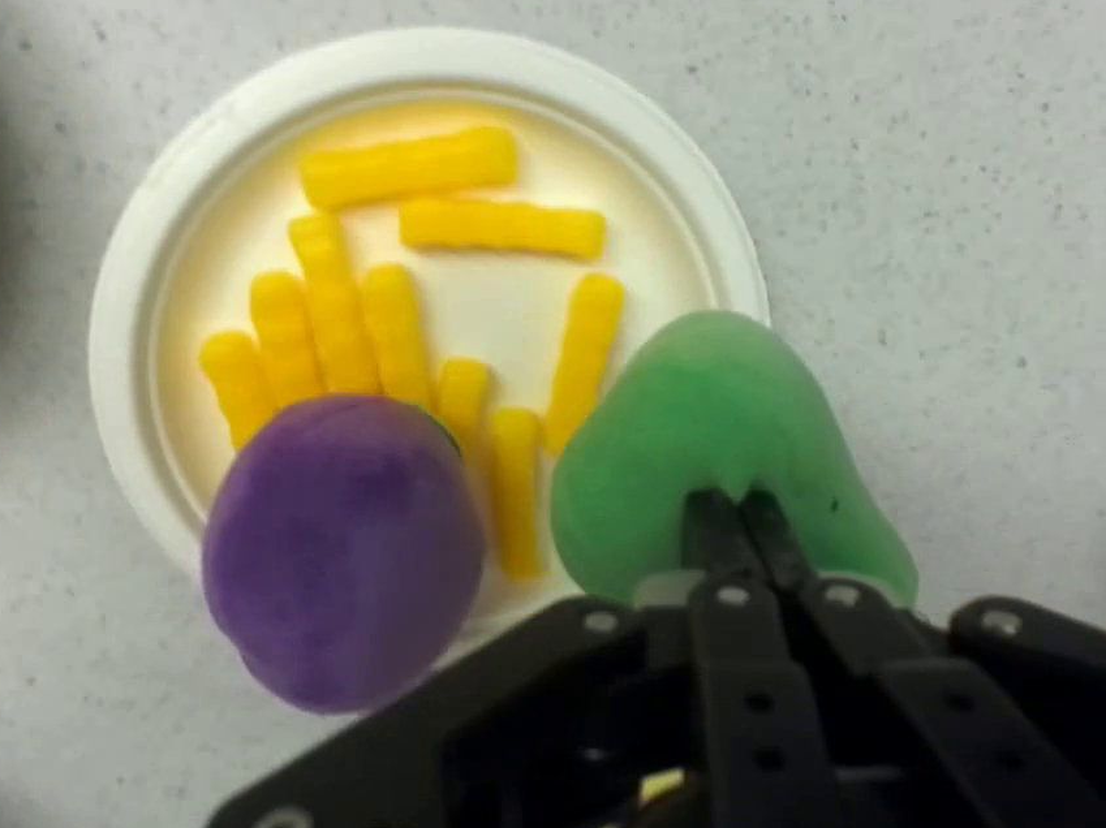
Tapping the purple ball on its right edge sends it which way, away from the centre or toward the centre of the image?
away from the centre

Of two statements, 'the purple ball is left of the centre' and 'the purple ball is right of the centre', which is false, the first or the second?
the second

